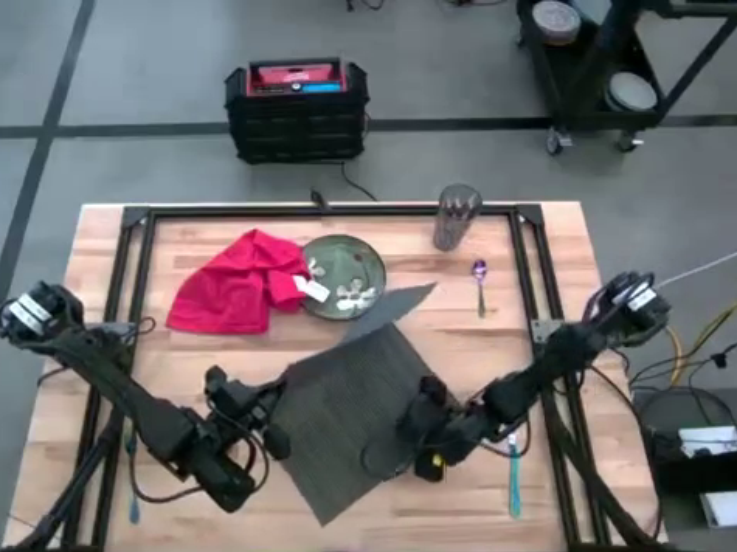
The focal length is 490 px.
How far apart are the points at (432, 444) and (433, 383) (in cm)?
11.1
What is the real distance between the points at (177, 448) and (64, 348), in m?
0.202
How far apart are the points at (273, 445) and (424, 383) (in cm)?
34.2
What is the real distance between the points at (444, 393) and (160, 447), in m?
0.541
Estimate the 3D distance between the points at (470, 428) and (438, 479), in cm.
15.6
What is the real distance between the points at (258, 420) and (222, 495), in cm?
13.2
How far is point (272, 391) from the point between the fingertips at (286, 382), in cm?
3.6
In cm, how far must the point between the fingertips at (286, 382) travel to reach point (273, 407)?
4.7
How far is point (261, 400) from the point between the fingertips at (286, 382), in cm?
7.1
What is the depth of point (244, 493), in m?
0.700
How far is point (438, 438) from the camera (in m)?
0.794
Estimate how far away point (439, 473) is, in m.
0.876
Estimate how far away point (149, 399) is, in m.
0.673
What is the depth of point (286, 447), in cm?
74.7
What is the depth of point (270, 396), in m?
0.812
